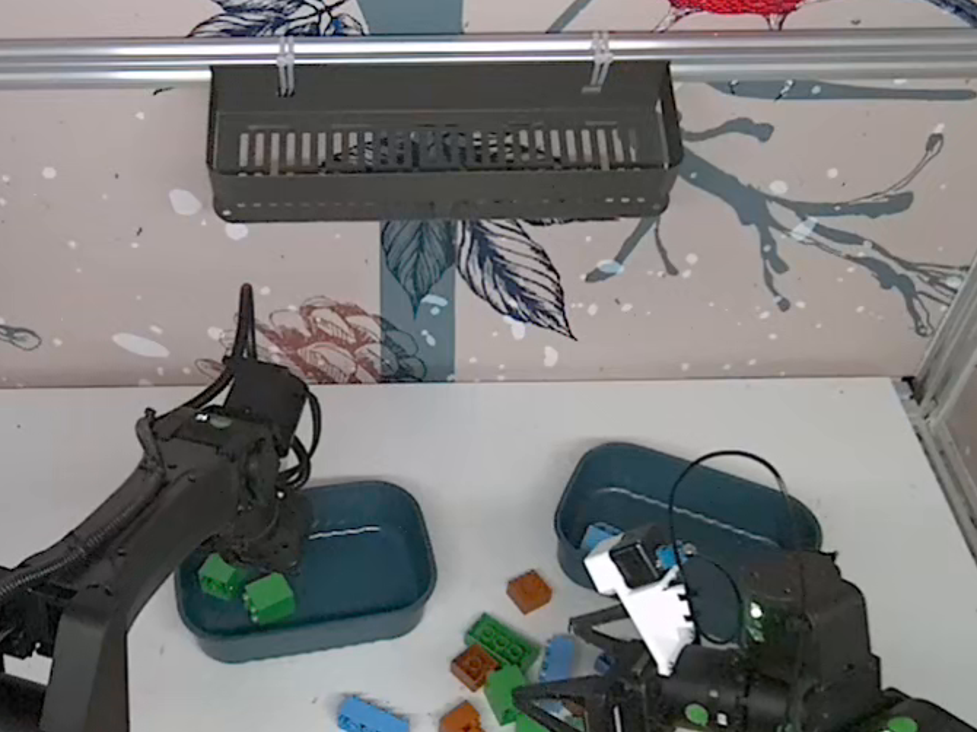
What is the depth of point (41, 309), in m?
1.218
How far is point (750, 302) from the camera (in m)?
1.219
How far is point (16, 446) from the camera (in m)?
1.225
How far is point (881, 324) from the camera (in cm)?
123.6
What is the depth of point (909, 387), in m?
1.286
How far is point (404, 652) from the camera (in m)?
1.016
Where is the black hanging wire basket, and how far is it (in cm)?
(305, 142), 110.1 cm
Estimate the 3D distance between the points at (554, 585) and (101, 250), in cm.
60.2
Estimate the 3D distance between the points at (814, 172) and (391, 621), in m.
0.636
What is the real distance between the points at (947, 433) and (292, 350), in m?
0.792
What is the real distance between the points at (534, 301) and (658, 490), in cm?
26.1
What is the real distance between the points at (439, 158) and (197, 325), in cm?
34.3
